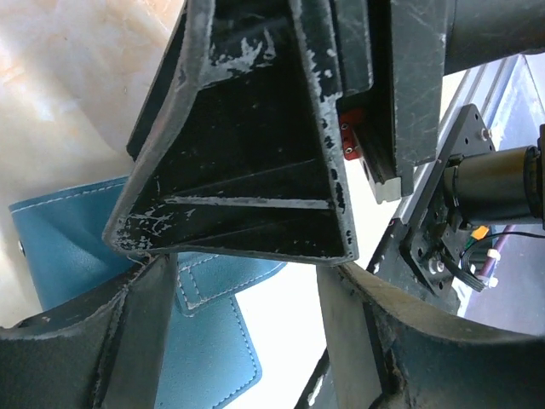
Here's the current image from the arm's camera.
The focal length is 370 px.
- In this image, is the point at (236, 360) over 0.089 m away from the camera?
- yes
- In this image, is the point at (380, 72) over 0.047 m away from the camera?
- yes
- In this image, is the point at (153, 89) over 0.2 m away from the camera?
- no
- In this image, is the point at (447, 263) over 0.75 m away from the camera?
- no
